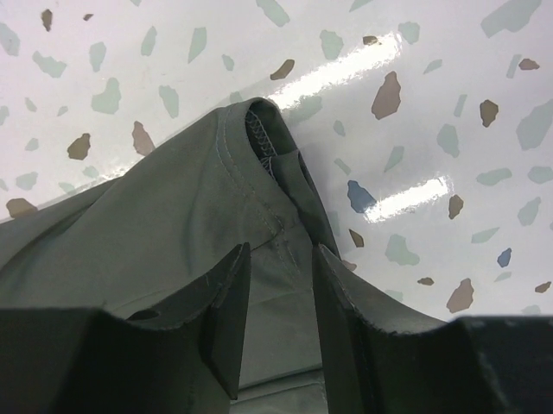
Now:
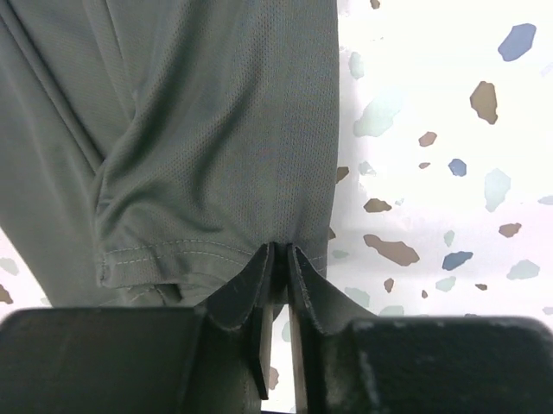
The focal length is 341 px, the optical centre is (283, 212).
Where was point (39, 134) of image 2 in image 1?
out of view
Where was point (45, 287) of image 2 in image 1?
out of view
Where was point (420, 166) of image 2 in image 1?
out of view
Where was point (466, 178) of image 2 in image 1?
out of view
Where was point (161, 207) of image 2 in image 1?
out of view
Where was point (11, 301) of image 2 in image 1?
out of view
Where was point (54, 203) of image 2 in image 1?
out of view
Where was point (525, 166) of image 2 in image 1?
out of view
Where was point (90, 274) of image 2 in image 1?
out of view
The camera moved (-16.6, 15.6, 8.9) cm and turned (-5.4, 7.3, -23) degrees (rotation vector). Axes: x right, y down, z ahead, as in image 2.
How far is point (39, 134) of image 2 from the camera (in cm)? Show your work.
In image 1: out of view, so can't triangulate
Estimated depth ≈ 17.7 cm
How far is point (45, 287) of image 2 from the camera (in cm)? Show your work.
In image 1: out of view, so can't triangulate
Estimated depth ≈ 21.0 cm
